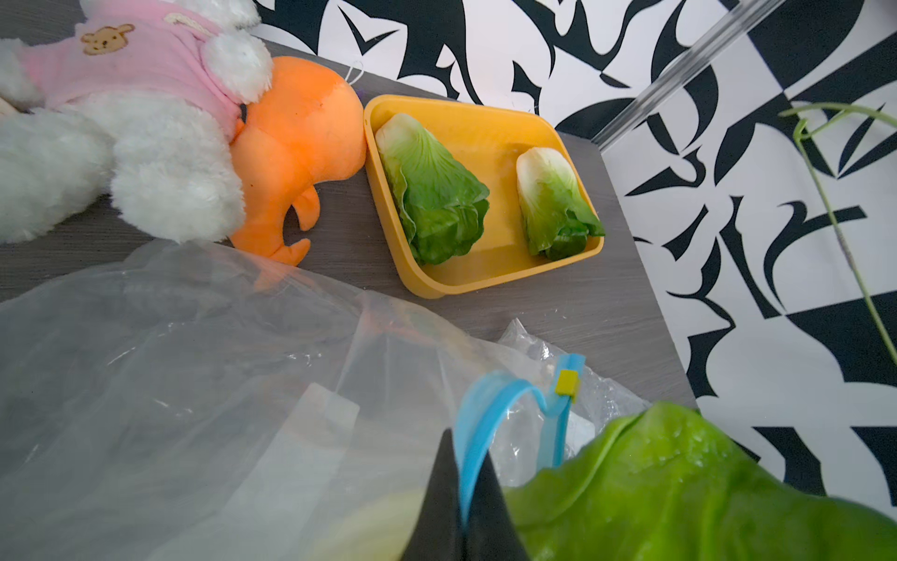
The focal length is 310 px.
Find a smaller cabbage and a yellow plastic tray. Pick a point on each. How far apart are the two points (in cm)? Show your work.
Smaller cabbage: at (562, 220), depth ≈ 42.2 cm
Yellow plastic tray: at (484, 135), depth ≈ 50.2 cm
Gap across the image ≈ 17.1 cm
Depth gap = 50.2 - 42.2 = 8.0 cm
Distance = √(gap across the image² + depth gap²) = √(17.1² + 8.0²) = 18.9 cm
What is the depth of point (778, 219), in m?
0.527
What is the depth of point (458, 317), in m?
0.401
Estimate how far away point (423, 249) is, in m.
0.323
